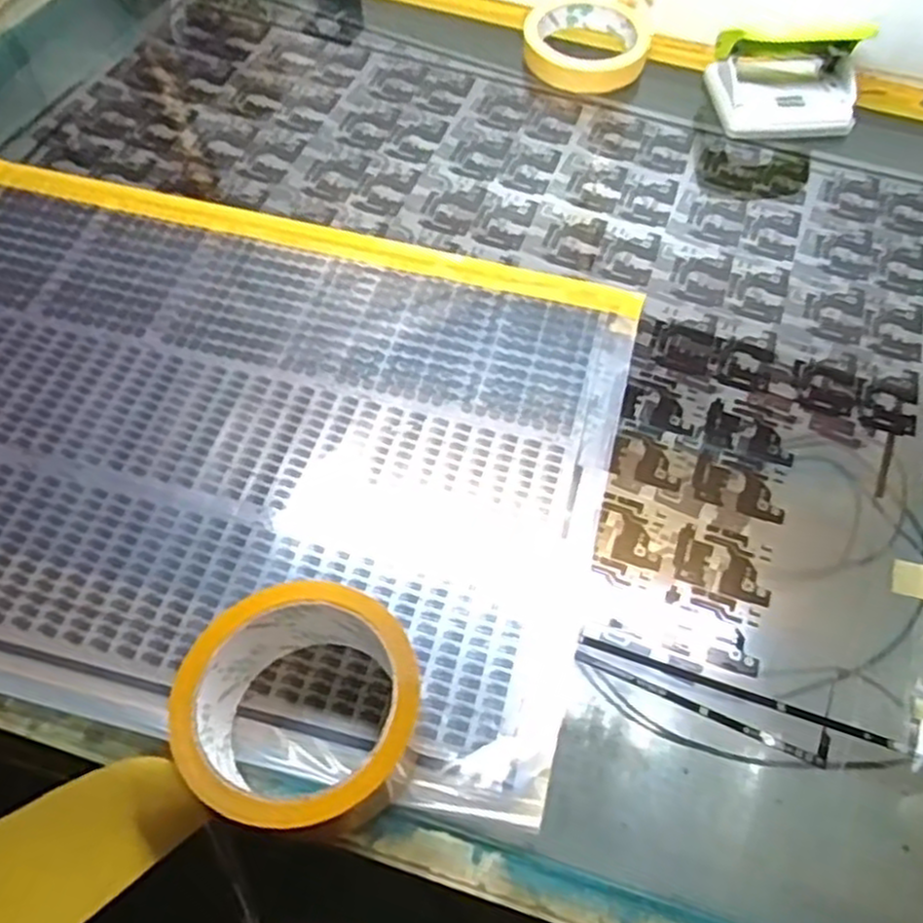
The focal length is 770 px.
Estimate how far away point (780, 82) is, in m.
0.541
